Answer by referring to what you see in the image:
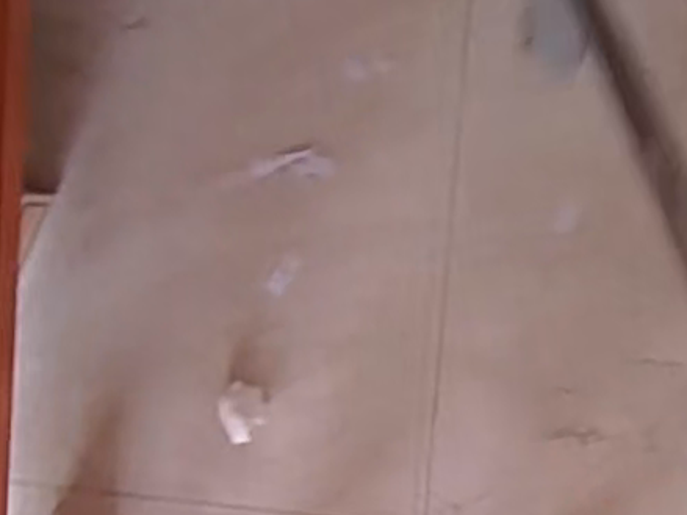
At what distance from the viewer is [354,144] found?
0.889 m

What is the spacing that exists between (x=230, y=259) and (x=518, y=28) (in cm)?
31.1

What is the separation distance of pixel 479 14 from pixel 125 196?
33.6cm

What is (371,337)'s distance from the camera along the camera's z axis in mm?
891

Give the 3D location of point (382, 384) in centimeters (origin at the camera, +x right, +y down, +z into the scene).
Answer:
(3.4, 11.0, 88.9)

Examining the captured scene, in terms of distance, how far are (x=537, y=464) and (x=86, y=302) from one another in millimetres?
414

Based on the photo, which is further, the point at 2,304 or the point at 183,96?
the point at 183,96

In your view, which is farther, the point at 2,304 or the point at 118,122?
the point at 118,122

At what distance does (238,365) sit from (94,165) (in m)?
0.212

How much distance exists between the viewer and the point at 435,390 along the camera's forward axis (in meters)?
0.884

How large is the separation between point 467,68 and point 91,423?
45.1cm

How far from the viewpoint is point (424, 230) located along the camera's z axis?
88.7 cm

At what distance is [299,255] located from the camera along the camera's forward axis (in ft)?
2.937

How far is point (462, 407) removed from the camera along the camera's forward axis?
0.881 m

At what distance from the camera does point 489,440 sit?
87.8 centimetres

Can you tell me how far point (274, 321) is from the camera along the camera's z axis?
89.9 cm

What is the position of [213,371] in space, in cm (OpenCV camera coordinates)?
(-11.4, 10.0, 90.3)

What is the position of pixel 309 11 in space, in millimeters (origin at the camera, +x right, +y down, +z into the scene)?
(-29, -205, 881)

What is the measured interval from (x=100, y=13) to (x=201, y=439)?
0.374 metres

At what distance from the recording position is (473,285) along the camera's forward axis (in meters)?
0.884
